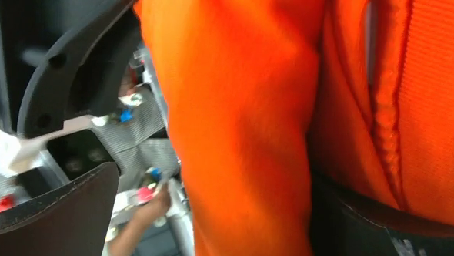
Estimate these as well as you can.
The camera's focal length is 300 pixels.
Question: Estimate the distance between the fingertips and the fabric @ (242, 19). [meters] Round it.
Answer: 0.08 metres

